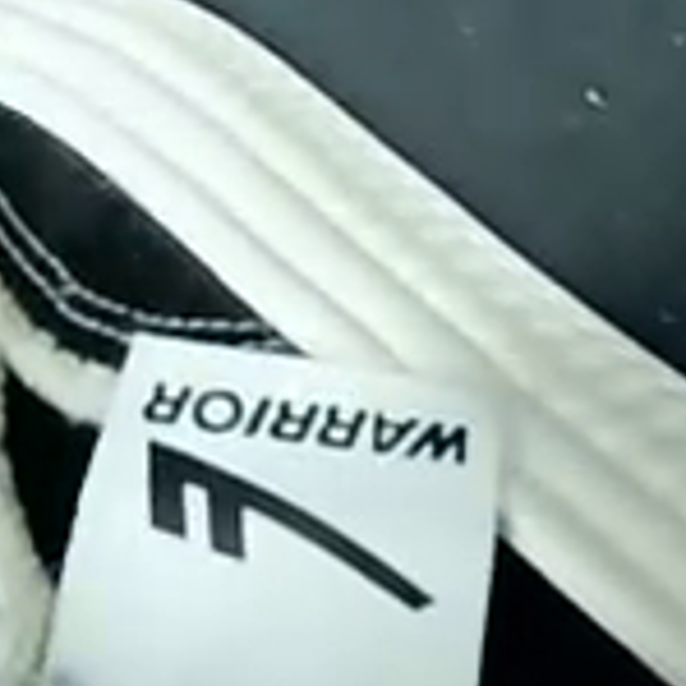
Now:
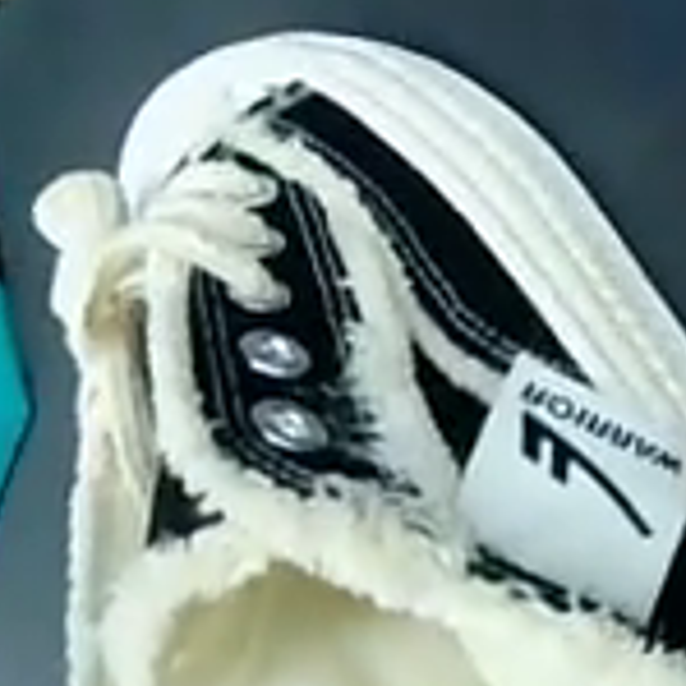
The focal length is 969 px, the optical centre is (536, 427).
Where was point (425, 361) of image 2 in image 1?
[22, 395]
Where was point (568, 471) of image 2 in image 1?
[243, 529]
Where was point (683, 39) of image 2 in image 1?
out of view
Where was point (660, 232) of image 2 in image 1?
[382, 70]
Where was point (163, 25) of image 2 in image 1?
out of view
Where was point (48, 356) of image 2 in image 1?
out of view
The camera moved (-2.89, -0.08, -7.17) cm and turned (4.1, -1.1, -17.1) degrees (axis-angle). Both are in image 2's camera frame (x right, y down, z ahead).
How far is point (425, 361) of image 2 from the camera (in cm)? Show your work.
Same point in image 1: (22, 395)
Lens distortion: too large to triangulate
Depth ~ 16.0 cm
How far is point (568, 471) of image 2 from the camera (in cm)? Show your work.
Same point in image 1: (243, 529)
Lens distortion: too large to triangulate
Depth ~ 14.5 cm
